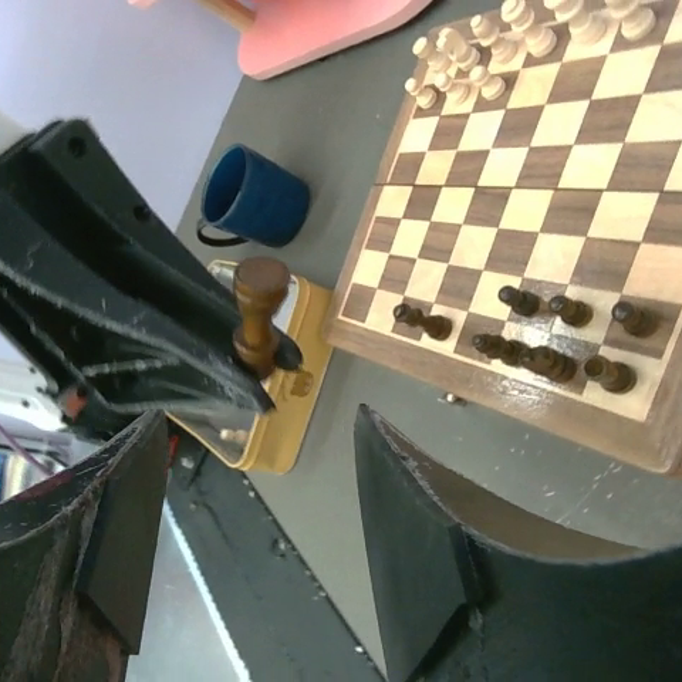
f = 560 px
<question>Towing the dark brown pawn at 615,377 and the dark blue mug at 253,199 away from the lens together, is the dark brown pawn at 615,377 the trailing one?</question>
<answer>yes</answer>
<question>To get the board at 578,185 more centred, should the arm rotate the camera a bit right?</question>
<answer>yes</answer>
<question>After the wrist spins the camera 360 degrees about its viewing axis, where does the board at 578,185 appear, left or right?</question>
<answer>right</answer>
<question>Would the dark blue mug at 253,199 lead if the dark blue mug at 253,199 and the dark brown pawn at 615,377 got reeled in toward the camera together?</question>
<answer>no</answer>
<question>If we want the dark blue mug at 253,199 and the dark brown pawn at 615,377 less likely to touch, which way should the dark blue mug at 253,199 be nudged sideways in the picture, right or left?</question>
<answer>left</answer>
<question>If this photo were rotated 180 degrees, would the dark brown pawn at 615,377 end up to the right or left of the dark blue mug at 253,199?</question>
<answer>left</answer>
